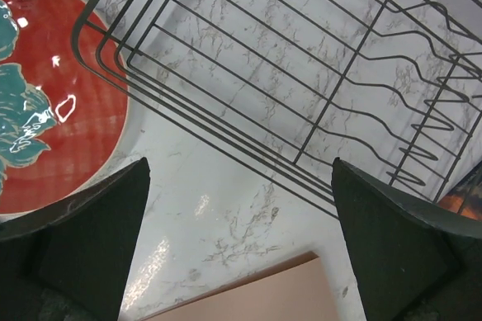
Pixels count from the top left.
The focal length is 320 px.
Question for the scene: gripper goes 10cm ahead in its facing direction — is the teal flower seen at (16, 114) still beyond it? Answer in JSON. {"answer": true}
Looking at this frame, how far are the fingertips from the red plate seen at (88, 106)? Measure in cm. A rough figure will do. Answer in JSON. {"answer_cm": 22}
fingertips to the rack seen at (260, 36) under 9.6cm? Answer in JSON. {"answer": false}
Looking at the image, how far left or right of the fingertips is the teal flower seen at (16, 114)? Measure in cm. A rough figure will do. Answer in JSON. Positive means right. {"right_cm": -21}
